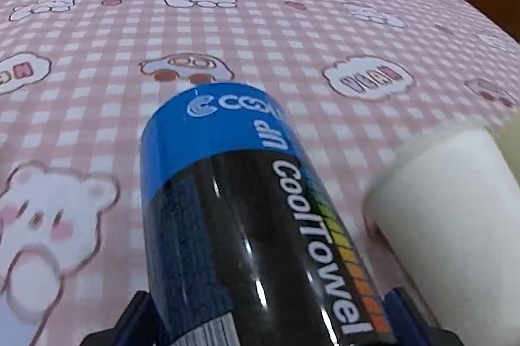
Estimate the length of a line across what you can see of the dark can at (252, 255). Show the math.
Actual size ≈ 5.6 cm
Endpoints: (153, 297), (340, 220)
Size in pixels = sqrt((340 - 153)^2 + (297 - 220)^2) = 202 px
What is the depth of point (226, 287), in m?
0.087
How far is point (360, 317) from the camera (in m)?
0.084
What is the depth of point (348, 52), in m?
0.320
